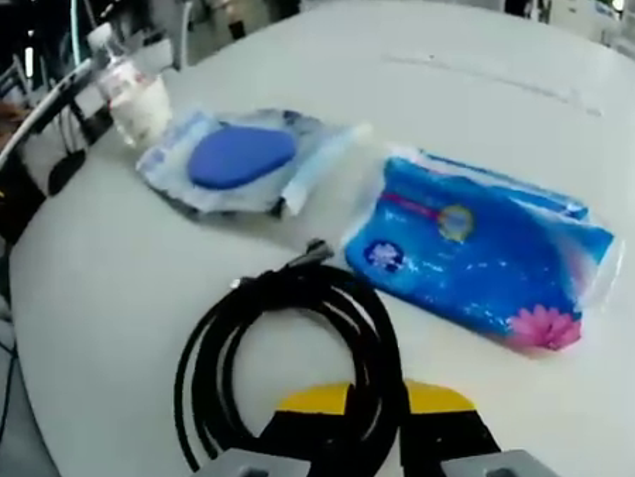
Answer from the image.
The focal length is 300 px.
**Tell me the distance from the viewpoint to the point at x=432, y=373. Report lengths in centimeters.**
Around 11.4 centimeters.

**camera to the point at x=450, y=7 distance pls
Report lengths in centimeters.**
Approximately 58.3 centimeters.

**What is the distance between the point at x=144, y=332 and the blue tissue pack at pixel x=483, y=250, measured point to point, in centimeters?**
It comes to 20.4 centimeters.

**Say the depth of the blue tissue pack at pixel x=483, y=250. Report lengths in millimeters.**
Looks like 135 millimeters.

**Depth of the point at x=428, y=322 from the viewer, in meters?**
It's 0.129 meters away.

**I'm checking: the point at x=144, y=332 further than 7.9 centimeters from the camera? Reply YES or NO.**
YES

